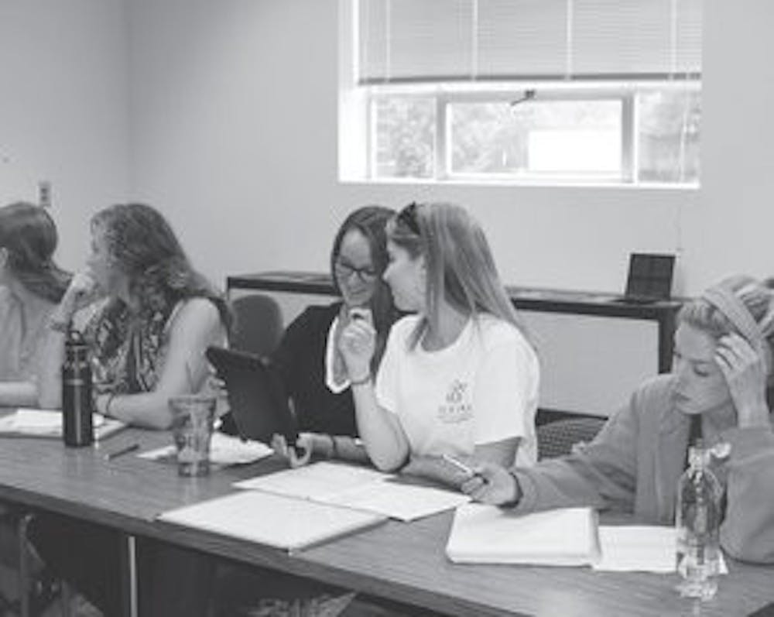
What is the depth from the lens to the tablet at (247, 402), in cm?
275.6
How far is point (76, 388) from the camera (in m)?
3.004
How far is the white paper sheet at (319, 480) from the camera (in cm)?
265.4
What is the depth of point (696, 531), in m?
2.021
